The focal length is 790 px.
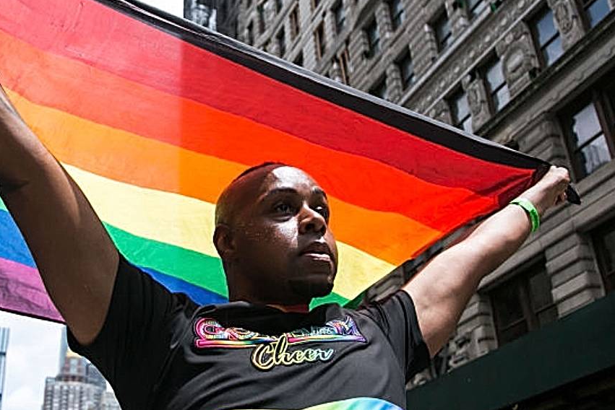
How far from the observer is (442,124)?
417 cm

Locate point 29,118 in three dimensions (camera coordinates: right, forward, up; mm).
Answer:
(-1241, 3473, 389)

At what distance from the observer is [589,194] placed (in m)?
18.0

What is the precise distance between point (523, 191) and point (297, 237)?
2.25 metres

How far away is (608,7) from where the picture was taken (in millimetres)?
18516

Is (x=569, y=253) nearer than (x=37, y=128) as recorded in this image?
No

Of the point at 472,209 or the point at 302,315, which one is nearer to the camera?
the point at 302,315

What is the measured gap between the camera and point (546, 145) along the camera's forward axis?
19401mm

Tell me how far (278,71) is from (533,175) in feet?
4.65

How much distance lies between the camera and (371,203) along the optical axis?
166 inches

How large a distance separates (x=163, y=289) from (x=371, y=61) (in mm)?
27679

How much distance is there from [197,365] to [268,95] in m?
2.20

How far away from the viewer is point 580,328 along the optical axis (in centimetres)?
1449

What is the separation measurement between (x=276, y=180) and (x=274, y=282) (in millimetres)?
316

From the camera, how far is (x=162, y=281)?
364cm

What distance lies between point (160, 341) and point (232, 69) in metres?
2.07

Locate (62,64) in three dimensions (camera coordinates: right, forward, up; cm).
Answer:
(-113, 360, 65)

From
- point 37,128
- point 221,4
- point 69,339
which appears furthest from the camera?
point 221,4

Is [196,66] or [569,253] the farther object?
[569,253]

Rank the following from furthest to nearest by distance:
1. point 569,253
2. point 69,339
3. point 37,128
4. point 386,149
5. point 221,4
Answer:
point 221,4 → point 569,253 → point 386,149 → point 37,128 → point 69,339

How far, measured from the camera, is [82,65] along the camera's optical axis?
11.9 ft

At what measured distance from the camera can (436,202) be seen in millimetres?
4254

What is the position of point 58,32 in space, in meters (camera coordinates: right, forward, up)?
(-1.15, 3.59, 0.80)
